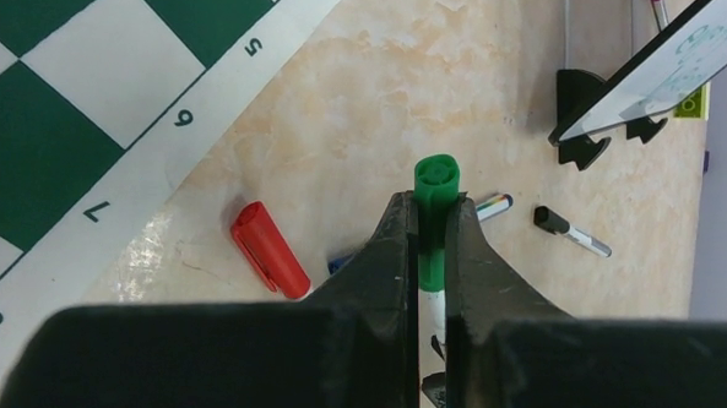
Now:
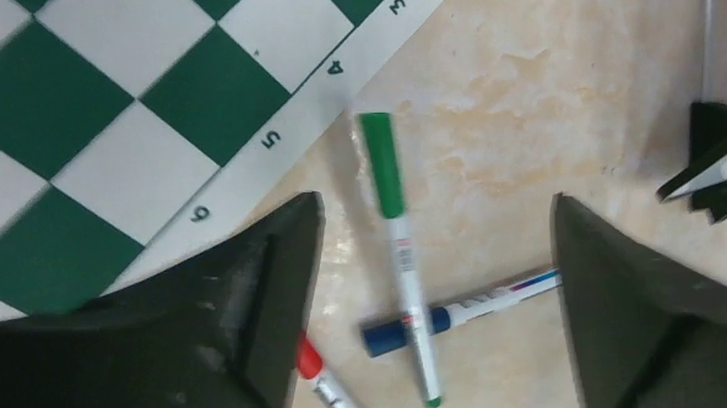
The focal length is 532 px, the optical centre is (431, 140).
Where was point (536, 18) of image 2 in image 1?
out of view
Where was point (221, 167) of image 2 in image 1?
[207, 68]
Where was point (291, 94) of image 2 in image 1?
[273, 3]
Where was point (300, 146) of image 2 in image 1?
[279, 59]
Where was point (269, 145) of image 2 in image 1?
[251, 52]
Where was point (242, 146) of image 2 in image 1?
[227, 49]
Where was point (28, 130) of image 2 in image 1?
out of view
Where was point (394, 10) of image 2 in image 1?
out of view
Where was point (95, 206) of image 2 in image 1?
[71, 94]
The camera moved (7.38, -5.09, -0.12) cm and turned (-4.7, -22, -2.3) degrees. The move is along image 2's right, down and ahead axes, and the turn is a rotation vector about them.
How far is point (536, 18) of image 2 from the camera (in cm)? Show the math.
Same point in image 1: out of view, so can't triangulate
Depth: about 25.4 cm
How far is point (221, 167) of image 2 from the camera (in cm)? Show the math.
Same point in image 1: (207, 68)
Lens distortion: small
Without the rotation = (207, 68) rotated by (4.7, 22, 2.3) degrees = (425, 25)
Disparity in x = 425 - 221 = 204 px
Pixels from centre = 425 - 431 = -6 px
Depth = (focal length * move right - pixels from centre * move ahead) / disparity = (532 * 7.38 - (-6) * (-0.12)) / 204 = (3926.16 - 0.72) / 204 = 3925.44 / 204 = 19.2 cm
